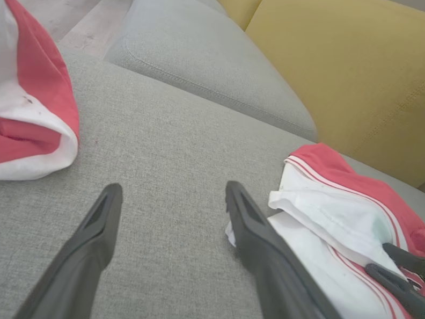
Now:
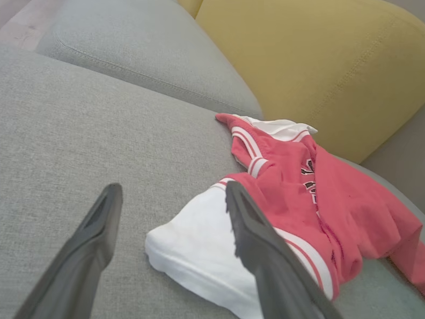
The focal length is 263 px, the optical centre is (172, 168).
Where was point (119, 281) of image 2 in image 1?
[215, 276]
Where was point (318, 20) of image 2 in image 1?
[381, 38]
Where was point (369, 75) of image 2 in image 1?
out of view
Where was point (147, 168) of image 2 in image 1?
[226, 176]
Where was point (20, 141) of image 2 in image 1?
[122, 144]
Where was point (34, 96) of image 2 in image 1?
[126, 105]
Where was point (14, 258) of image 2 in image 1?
[131, 245]
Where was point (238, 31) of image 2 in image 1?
[291, 46]
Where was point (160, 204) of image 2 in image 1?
hidden
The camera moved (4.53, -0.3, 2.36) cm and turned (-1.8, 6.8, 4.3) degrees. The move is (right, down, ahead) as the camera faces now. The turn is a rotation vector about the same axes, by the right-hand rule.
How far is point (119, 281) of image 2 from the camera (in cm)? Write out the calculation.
Match in image 1: (215, 276)
Lens distortion: small
Corrected for the turn = (215, 276) rotated by (1.8, -6.8, -4.3) degrees = (191, 263)
Shift in x = 191 - 119 = 72 px
Pixels from centre = 191 - 172 = 19 px
Depth = (focal length * move right - pixels from centre * move ahead) / shift = (263 * 4.53 - 19 * 2.36) / 72 = (1191.39 - 44.84) / 72 = 1146.55 / 72 = 15.9 cm
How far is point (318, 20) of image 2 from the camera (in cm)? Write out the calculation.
Match in image 1: (381, 38)
Lens distortion: too large to triangulate
Depth: about 65.7 cm
